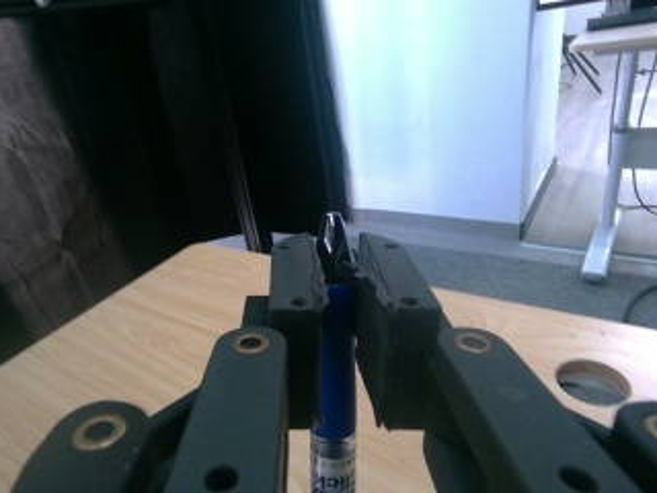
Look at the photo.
Compute the depth of the blue pen at (335, 360) in camera coordinates. Use cm.
9
Work out how far the point at (623, 95) is from the camera's viewpoint. Use cm.
147
Depth comparison between the point at (249, 187) and the point at (3, 245): which is farther?
point at (249, 187)
How far apart, point to point, are the blue pen at (335, 360) and the point at (216, 196)? Use cm.
161
From this vantage point, how far off is the point at (216, 196)? Use cm.
164
